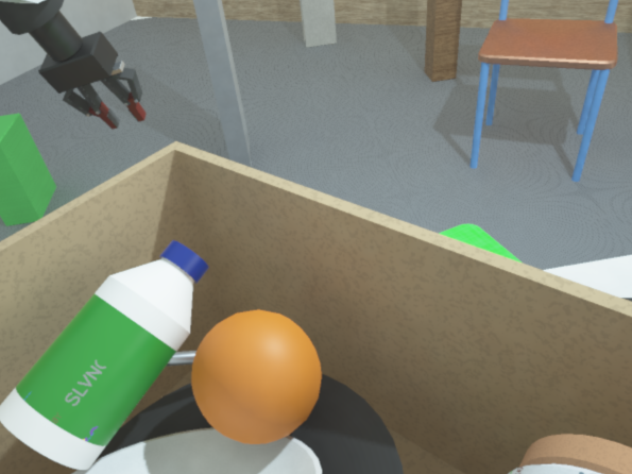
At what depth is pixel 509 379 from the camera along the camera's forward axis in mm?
307

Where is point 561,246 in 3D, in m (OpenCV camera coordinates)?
(0.804, 0.030, 1.688)

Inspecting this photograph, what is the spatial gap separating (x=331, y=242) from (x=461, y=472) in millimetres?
216

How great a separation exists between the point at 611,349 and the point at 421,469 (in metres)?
0.212

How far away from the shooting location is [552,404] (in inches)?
11.61

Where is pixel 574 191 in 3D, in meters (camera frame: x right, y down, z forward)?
(0.955, -0.166, 1.909)

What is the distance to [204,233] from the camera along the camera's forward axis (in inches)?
17.55

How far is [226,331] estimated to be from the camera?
0.298m

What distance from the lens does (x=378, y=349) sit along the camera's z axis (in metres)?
0.376

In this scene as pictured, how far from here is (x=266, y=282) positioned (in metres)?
0.426

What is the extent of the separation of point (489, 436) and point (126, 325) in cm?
25.0

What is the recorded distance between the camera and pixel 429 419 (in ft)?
1.268

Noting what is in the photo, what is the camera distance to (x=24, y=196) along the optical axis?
2016mm

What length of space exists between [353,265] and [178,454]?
0.165 meters

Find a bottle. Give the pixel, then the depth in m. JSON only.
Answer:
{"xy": [105, 359], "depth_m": 0.286}
